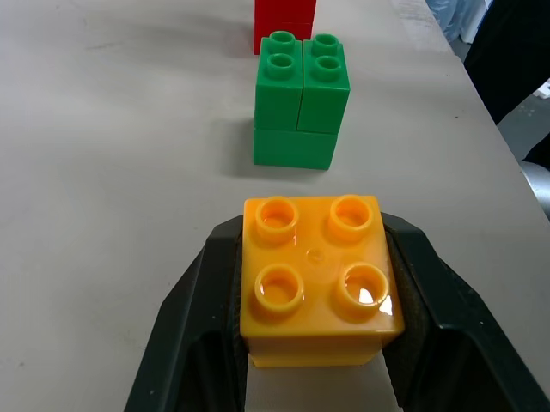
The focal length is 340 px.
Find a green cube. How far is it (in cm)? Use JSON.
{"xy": [325, 94], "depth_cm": 10.8}
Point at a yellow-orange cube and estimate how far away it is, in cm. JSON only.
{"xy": [321, 306], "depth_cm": 6.7}
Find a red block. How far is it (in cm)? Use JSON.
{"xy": [301, 32], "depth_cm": 17.5}
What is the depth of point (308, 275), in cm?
7.1
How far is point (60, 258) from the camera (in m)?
0.10
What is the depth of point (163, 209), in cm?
11.4
